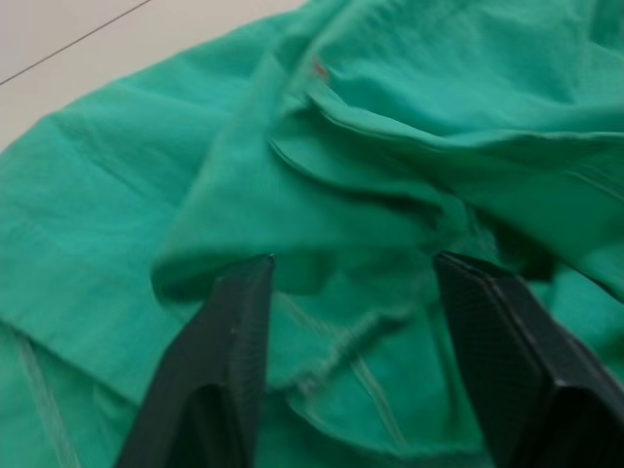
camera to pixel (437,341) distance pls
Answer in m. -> 0.101 m
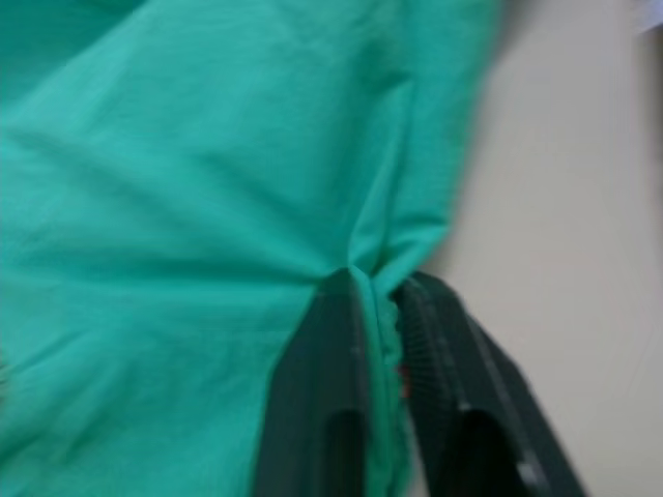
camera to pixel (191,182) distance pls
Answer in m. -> 0.099 m
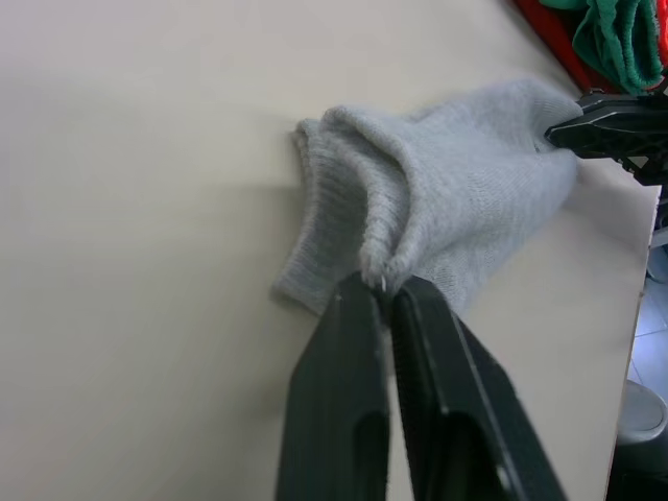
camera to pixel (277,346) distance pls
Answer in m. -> 0.109 m
